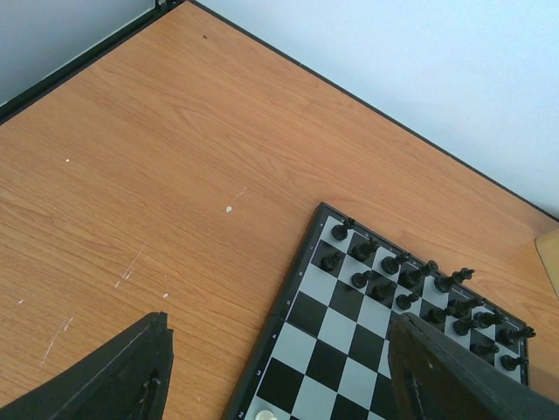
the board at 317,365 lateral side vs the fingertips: right
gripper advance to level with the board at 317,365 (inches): 5.4
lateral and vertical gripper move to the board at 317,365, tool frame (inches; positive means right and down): 1.2, 6.6
